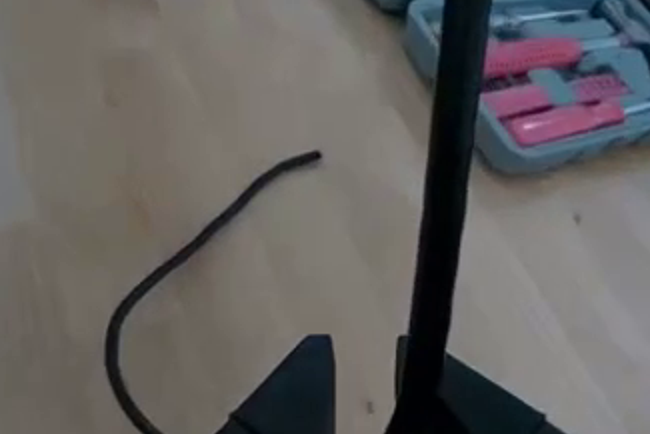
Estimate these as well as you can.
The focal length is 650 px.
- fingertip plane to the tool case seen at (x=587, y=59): 343 mm
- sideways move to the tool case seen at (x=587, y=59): 173 mm right
